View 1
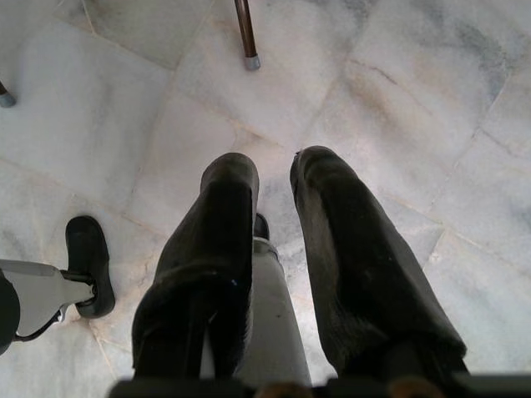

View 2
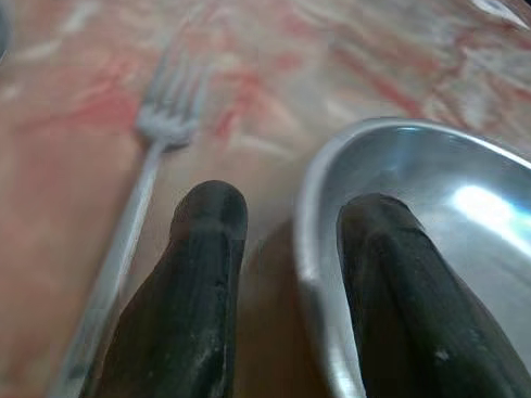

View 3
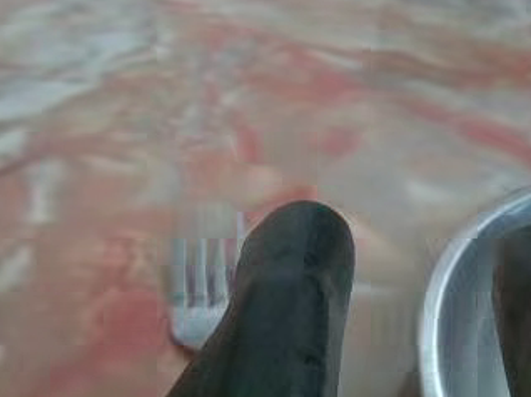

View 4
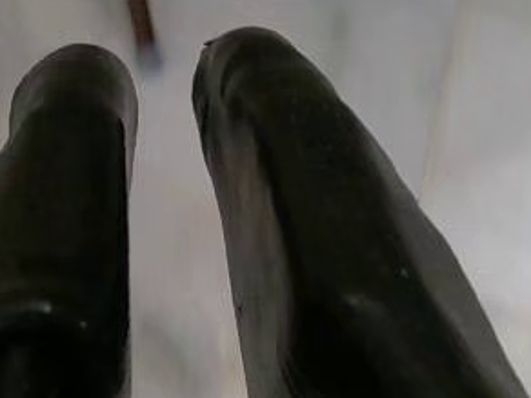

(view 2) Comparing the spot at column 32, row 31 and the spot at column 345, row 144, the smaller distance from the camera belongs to the spot at column 345, row 144.
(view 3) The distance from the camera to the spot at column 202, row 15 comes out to 39 cm.
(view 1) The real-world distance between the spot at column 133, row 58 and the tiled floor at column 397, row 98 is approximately 52 cm.
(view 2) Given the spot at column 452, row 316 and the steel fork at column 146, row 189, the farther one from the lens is the steel fork at column 146, row 189.
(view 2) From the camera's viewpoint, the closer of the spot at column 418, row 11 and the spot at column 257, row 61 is the spot at column 257, row 61.
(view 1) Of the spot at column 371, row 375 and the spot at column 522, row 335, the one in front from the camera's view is the spot at column 371, row 375.
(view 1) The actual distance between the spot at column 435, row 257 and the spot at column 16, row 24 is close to 94 cm.
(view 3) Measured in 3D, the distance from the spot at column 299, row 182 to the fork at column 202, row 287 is 7 cm.
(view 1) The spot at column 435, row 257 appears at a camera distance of 67 cm.
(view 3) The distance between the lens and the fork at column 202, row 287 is 22 cm.
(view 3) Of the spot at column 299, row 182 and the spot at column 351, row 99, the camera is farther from the spot at column 351, row 99.
